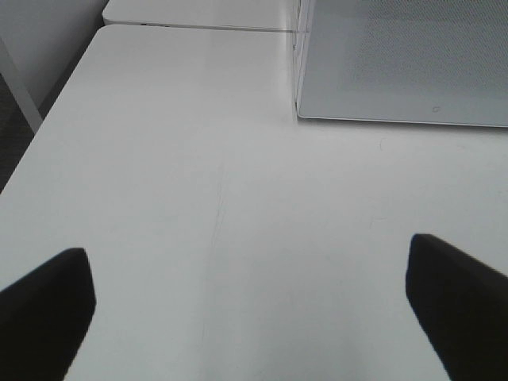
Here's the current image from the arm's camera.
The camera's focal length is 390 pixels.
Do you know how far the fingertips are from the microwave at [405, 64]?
41.2 cm
